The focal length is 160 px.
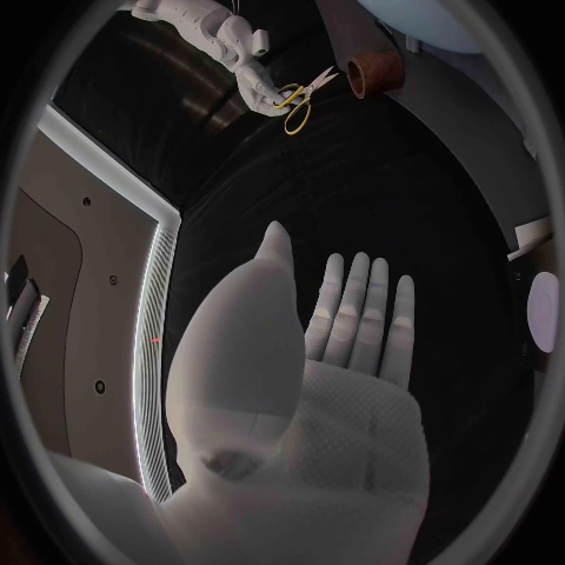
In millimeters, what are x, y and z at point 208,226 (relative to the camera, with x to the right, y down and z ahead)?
(-563, -340, 1101)

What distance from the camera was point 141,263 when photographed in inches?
40.17

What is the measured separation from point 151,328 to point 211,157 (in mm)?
1251

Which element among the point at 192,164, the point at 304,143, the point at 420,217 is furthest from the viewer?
the point at 192,164

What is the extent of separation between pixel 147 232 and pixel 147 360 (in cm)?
88.0

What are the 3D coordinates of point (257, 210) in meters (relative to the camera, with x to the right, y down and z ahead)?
(-0.152, -0.336, 0.879)

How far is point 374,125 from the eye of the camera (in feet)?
2.082

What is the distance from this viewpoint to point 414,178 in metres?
0.498

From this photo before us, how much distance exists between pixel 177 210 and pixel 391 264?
1865 mm

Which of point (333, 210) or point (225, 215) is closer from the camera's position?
point (333, 210)

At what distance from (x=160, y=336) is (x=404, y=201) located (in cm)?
170.0

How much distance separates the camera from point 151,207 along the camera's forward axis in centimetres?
113.3

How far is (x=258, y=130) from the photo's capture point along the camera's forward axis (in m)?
1.060

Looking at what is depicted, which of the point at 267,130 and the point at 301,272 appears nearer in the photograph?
the point at 301,272

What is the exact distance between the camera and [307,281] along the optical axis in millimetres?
639

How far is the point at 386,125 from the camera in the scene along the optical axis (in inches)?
23.53

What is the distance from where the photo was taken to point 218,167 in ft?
4.038

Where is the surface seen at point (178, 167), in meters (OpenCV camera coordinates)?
(-0.942, -0.826, 1.106)

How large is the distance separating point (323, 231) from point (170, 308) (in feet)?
4.098

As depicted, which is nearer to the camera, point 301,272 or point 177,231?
point 301,272

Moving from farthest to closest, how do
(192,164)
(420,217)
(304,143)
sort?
(192,164) > (304,143) > (420,217)

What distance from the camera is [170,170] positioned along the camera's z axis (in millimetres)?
1094

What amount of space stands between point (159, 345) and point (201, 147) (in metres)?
1.344
